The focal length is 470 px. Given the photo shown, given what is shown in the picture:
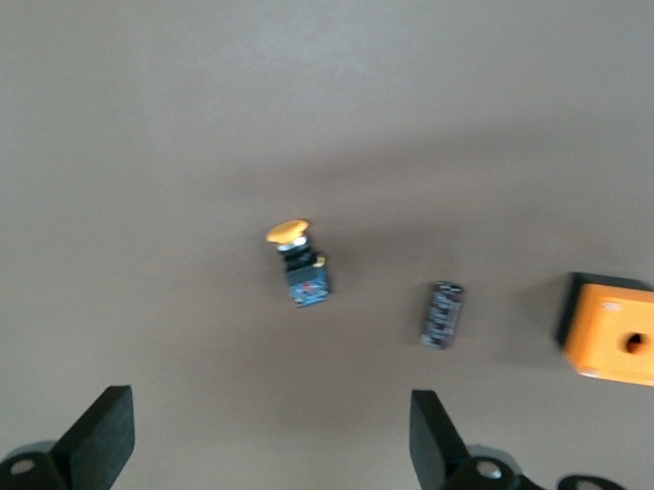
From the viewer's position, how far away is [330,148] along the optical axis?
440 mm

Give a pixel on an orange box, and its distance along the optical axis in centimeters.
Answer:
(626, 332), 41.8 centimeters

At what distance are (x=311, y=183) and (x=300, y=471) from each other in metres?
0.34

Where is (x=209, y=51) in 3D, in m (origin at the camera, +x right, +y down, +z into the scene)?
(-0.106, -0.175, 0.417)

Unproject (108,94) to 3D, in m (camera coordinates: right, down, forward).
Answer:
(-0.207, -0.142, 0.433)

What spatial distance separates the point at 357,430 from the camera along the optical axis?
540 millimetres

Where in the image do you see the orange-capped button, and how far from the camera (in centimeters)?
(300, 262), 44.9 centimeters

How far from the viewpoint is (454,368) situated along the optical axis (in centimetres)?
50.8

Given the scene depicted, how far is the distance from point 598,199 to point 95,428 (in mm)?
457

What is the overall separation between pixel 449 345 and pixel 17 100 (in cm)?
49.3

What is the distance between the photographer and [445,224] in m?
0.46

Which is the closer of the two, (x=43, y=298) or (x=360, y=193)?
(x=360, y=193)

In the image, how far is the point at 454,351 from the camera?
502 mm

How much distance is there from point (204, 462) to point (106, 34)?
1.573 feet

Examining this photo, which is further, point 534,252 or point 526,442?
point 526,442

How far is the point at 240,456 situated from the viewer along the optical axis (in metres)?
0.56

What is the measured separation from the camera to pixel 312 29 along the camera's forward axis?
40.8cm

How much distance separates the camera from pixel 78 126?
44.4cm
